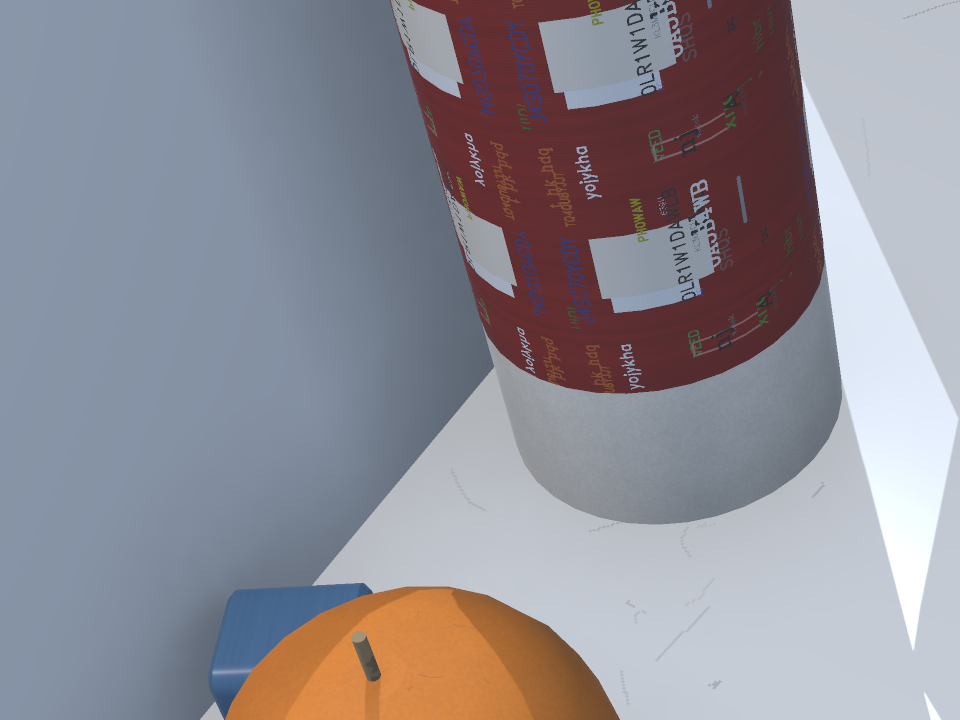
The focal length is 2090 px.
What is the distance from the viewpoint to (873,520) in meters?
0.444

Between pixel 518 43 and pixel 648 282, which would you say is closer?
pixel 518 43

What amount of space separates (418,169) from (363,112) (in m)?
0.026

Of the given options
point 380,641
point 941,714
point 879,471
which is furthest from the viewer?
point 879,471

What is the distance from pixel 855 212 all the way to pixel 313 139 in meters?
0.157

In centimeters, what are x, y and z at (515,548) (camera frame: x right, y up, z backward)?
(0.8, -4.1, -46.0)

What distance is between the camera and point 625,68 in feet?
1.233

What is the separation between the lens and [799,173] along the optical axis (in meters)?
0.419

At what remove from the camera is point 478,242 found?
42.2cm

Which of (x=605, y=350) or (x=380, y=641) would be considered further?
(x=605, y=350)

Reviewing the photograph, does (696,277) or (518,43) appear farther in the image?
(696,277)

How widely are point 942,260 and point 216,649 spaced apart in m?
0.198

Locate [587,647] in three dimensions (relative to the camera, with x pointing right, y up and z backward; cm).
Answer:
(2.2, -6.0, -43.5)

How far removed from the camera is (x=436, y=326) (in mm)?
480

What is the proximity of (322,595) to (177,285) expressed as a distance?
0.071m

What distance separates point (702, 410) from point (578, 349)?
0.099ft

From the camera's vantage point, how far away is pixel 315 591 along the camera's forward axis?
0.427 metres

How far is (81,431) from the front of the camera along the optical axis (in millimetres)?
391

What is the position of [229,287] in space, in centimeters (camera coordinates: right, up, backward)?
(-5.0, 1.4, -41.6)

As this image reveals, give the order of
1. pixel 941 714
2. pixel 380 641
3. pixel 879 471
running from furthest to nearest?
pixel 879 471
pixel 941 714
pixel 380 641

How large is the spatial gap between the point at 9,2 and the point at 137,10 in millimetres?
31

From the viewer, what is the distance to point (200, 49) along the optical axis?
1.286ft

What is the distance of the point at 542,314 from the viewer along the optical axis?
42.2 centimetres
